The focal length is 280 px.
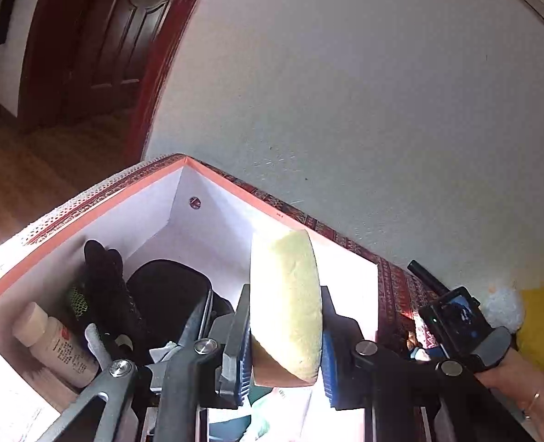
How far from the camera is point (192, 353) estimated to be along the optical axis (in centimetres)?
7.6

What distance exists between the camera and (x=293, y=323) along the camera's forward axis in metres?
0.092

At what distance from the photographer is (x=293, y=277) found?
0.343 ft

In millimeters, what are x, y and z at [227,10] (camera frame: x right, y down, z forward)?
(-118, -527, 564)

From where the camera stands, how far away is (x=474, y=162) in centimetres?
57.3

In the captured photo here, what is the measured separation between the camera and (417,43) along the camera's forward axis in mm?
492

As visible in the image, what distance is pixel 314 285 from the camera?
0.102m

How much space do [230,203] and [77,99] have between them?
1482 millimetres

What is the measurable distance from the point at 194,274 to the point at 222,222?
0.324 feet

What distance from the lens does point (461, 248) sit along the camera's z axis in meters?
0.682

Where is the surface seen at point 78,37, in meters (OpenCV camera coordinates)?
(-0.973, -0.901, 0.938)

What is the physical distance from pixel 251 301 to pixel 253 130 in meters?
0.653

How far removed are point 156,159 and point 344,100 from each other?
456 millimetres

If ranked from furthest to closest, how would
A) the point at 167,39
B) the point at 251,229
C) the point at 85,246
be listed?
the point at 167,39, the point at 251,229, the point at 85,246

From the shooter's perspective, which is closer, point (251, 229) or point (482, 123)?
point (251, 229)

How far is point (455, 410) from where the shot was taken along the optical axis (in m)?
0.047

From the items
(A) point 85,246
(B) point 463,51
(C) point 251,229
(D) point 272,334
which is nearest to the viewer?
(D) point 272,334

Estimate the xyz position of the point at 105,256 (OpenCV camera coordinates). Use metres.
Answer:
(-0.159, 0.034, 0.235)

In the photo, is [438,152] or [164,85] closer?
[438,152]

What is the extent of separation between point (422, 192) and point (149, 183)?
62.7 cm

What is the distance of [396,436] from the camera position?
43 mm

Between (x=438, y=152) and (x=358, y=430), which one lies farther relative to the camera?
(x=438, y=152)

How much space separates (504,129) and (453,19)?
0.302 meters
